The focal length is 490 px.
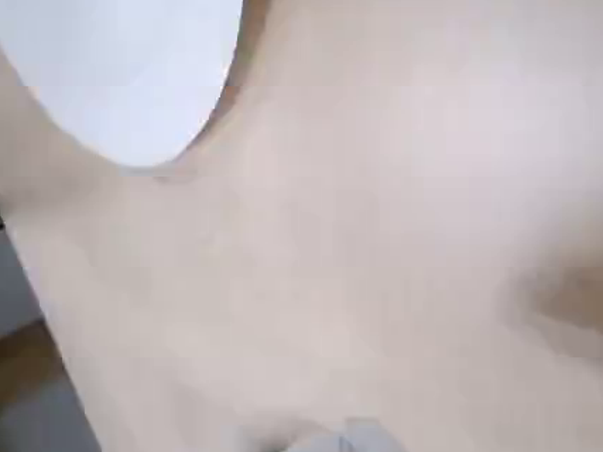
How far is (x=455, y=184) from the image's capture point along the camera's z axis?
117mm

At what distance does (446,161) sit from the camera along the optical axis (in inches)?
4.58

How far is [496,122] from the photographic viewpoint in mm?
108

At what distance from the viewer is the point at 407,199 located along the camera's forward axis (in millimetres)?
126

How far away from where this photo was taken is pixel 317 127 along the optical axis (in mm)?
132

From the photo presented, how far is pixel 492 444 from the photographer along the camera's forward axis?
139mm

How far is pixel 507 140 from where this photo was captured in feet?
0.35

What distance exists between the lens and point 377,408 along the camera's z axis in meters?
0.16

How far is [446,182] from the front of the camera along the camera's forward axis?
0.12 metres
